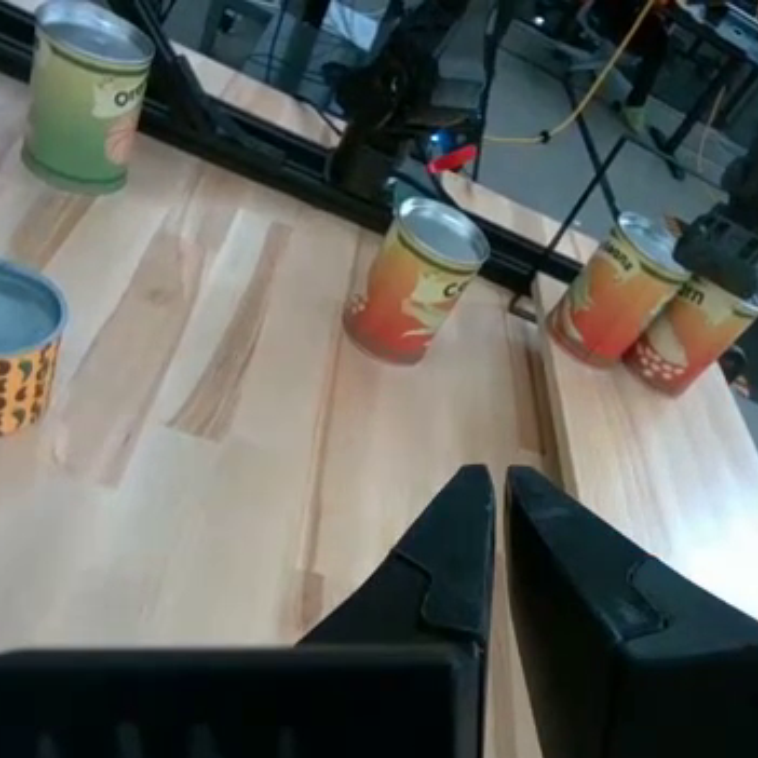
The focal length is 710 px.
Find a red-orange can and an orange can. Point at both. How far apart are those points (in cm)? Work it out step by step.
Red-orange can: pixel (705, 316), depth ≈ 51.3 cm
Orange can: pixel (625, 288), depth ≈ 49.9 cm
Gap in the image plane ≈ 6.5 cm
Depth gap = 51.3 - 49.9 = 1.4 cm
Distance = √(gap in the image plane² + depth gap²) = √(6.5² + 1.4²) = 6.6 cm
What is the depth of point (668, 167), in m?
4.00
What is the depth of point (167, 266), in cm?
46.8
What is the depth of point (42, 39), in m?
0.42
